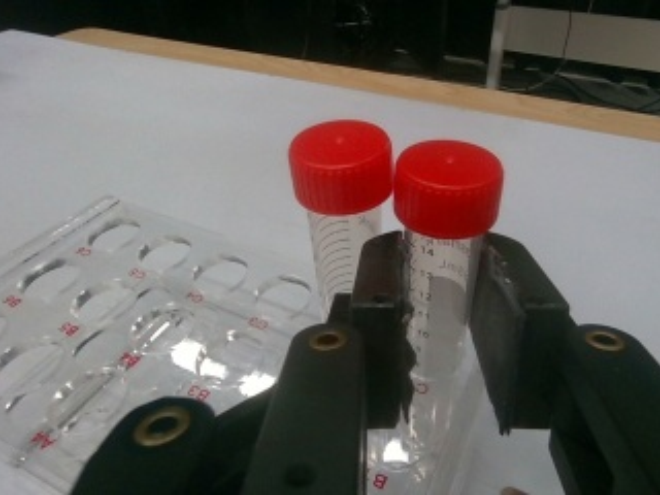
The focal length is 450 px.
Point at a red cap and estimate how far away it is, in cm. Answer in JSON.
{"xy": [339, 149], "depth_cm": 7.2}
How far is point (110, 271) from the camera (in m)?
0.144
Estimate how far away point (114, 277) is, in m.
0.142
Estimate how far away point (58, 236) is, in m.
0.154
